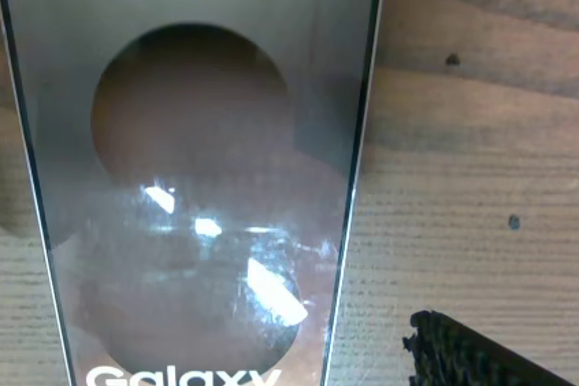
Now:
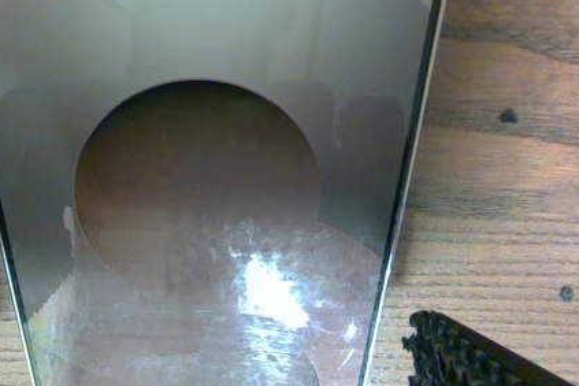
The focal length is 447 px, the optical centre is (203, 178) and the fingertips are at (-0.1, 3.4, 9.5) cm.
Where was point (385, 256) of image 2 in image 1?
[350, 180]
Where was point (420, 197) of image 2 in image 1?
[381, 133]
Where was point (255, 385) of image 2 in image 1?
[245, 299]
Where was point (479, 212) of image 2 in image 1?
[434, 147]
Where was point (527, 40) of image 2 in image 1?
out of view
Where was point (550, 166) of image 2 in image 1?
[492, 105]
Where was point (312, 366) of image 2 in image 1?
[293, 280]
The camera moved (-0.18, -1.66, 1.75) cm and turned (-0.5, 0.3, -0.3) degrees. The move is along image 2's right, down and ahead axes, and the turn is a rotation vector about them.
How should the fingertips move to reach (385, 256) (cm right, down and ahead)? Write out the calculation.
Same point in image 1: (350, 180)
Lens distortion: small
Without the rotation = (350, 180) rotated by (0.5, -0.3, 0.3) degrees = (347, 177)
Disparity in y = 177 - 256 = -79 px
Pixels from centre = 177 - 178 = -1 px
Depth = (focal length * move down - pixels from centre * move ahead) / disparity = (447 * (-1.66) - (-1) * 1.75) / (-79) = (-742.02 - (-1.75)) / (-79) = -740.27 / (-79) = 9.4 cm
Right of the camera = (x - centre x) * depth / focal length = (385 - 203) * 9.4 / 447 = 3.8 cm
Down from the camera = (y - centre y) * depth / focal length = (256 - 178) * 9.4 / 447 = 1.6 cm
Offset = (right, down, depth) - fingertips = (3.8, 1.6, 9.4) - (-0.1, 3.4, 9.5) = (3.9, -1.8, -0.1) cm
Between the fingers? maybe
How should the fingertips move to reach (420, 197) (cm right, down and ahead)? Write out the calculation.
Same point in image 1: (381, 133)
Lens distortion: small
Without the rotation = (381, 133) rotated by (0.5, -0.3, 0.3) degrees = (379, 130)
Disparity in y = 130 - 197 = -67 px
Pixels from centre = 130 - 178 = -48 px
Depth = (focal length * move down - pixels from centre * move ahead) / disparity = (447 * (-1.66) - (-48) * 1.75) / (-67) = (-742.02 - (-84)) / (-67) = -658.02 / (-67) = 9.8 cm
Right of the camera = (x - centre x) * depth / focal length = (420 - 203) * 9.8 / 447 = 4.8 cm
Down from the camera = (y - centre y) * depth / focal length = (197 - 178) * 9.8 / 447 = 0.4 cm
Offset = (right, down, depth) - fingertips = (4.8, 0.4, 9.8) - (-0.1, 3.4, 9.5) = (4.9, -3.0, 0.3) cm
Between the fingers? no
